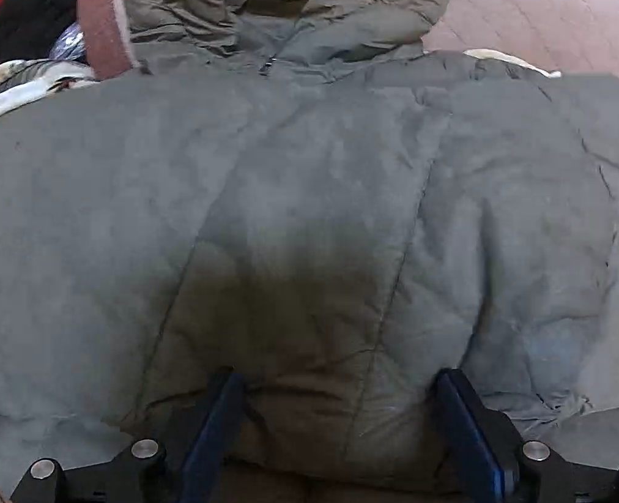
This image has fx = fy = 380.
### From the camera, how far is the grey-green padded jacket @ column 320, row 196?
14.1 centimetres.

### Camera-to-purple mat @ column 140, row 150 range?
I'd need a view that shows the purple mat, and this one doesn't.

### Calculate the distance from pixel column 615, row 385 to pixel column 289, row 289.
12.9 centimetres.

